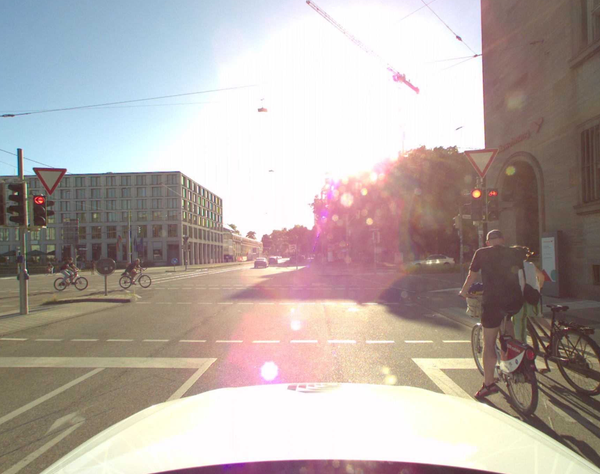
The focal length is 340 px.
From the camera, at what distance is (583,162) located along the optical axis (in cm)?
911

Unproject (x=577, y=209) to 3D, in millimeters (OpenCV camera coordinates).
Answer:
(7690, -748, 9164)

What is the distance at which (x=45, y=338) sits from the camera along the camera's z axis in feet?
21.8

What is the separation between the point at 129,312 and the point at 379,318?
22.9 ft

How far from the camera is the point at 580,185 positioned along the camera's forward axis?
30.0ft

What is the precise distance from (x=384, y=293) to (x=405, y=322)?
240 inches

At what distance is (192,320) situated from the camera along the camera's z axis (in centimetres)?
833

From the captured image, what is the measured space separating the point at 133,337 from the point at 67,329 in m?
2.13

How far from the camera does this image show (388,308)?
10.1m

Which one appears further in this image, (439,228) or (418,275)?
(439,228)

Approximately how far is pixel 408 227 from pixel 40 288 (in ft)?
118

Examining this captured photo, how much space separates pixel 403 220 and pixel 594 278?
33816 mm

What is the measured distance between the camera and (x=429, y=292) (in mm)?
13754

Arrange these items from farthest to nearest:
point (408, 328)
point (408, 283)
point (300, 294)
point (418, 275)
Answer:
point (418, 275) > point (408, 283) > point (300, 294) > point (408, 328)

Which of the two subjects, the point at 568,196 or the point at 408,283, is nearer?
the point at 568,196

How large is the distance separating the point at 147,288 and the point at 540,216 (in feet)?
55.9

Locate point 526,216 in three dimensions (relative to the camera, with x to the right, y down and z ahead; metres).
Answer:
(9.23, -0.80, 13.58)

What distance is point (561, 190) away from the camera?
32.6 ft

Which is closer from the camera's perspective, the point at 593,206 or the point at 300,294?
the point at 593,206

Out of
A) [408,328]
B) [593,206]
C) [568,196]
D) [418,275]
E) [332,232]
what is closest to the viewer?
[408,328]

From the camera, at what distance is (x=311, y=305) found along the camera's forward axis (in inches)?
426

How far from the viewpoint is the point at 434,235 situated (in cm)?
4855

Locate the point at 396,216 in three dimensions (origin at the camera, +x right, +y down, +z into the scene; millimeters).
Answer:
(11731, -2313, 40777)
